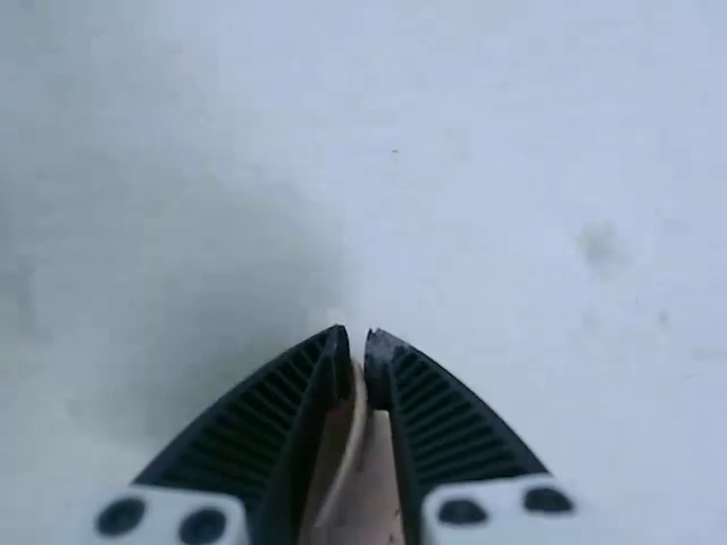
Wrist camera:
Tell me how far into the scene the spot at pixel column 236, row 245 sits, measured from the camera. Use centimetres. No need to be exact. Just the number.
15
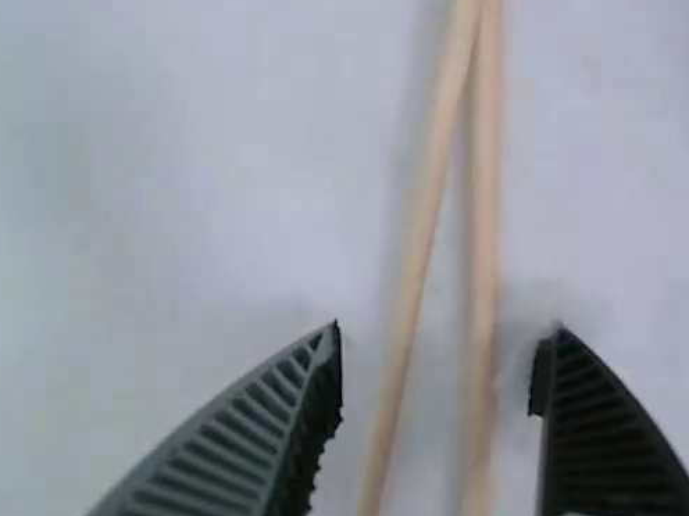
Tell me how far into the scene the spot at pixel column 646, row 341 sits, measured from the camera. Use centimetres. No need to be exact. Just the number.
11
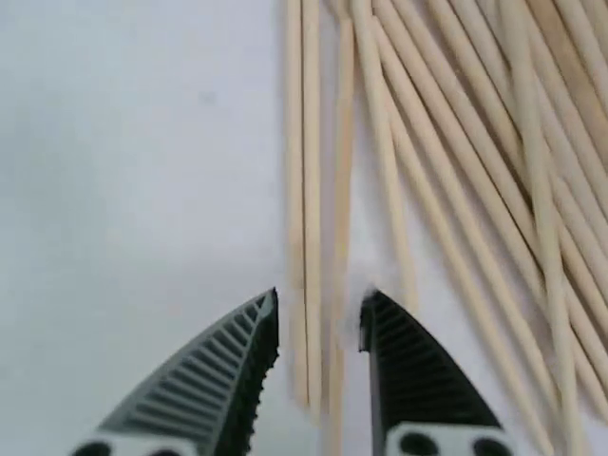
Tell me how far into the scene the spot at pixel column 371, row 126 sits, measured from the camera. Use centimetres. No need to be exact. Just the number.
14
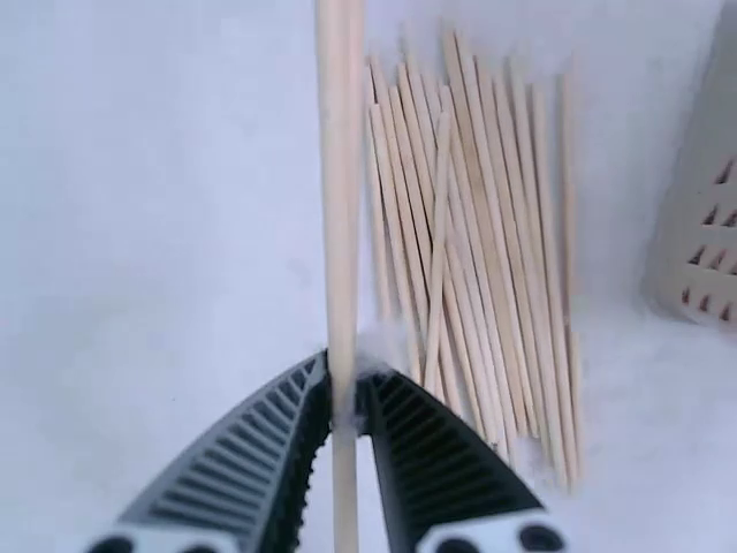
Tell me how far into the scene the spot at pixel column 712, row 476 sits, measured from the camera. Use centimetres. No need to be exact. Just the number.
25
